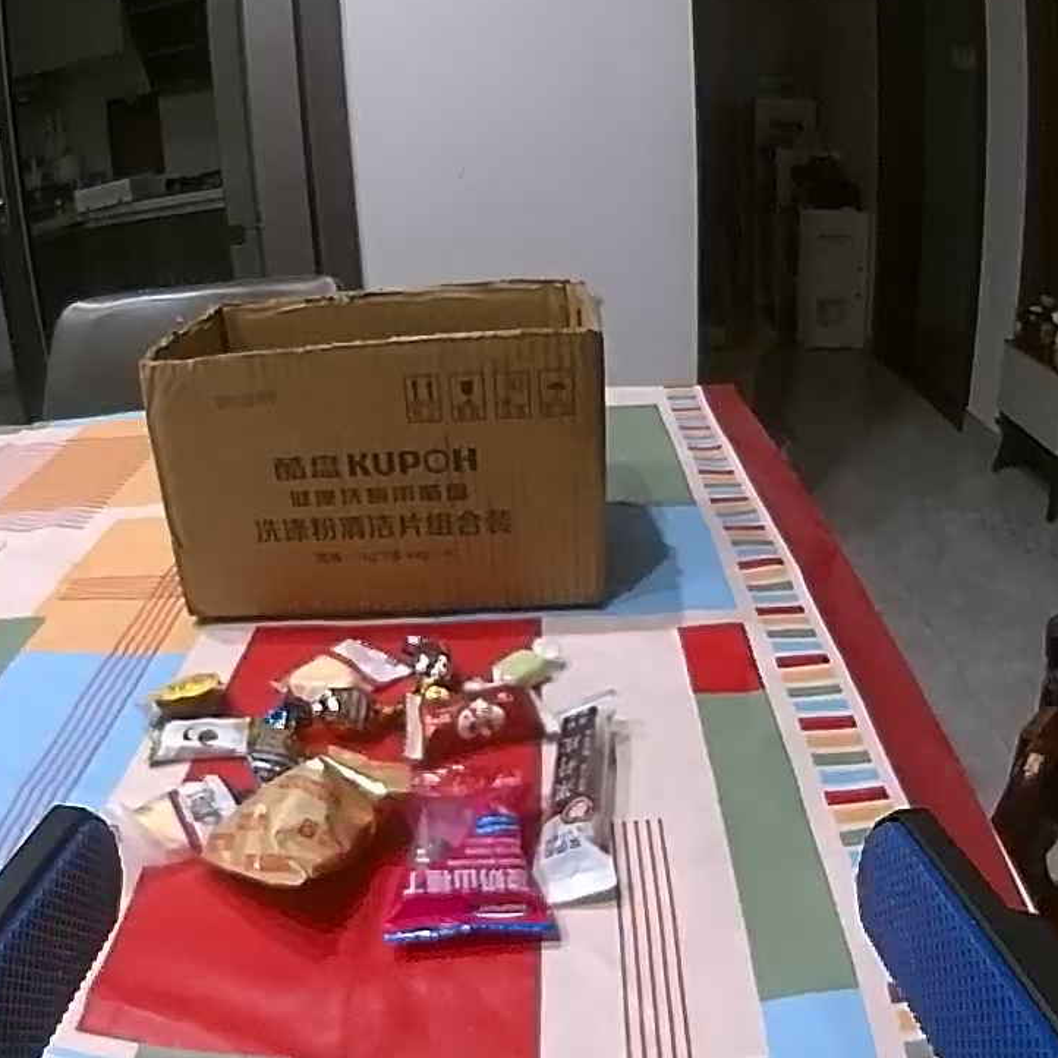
The physical width of the brown cardboard box near column 406, row 450 comes out to 23 cm.
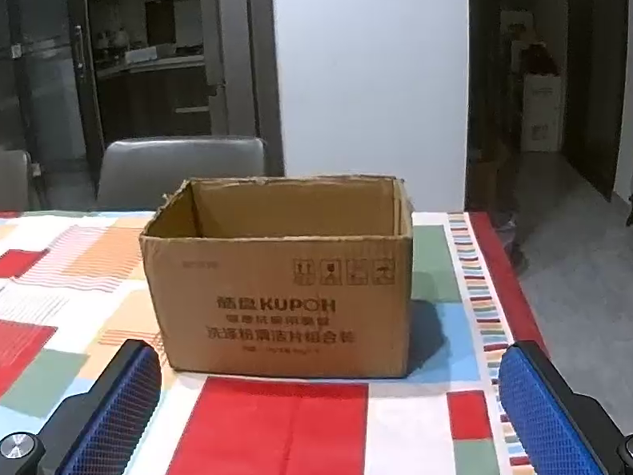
The physical width of the cardboard box near column 271, row 276 comes out to 23 cm.
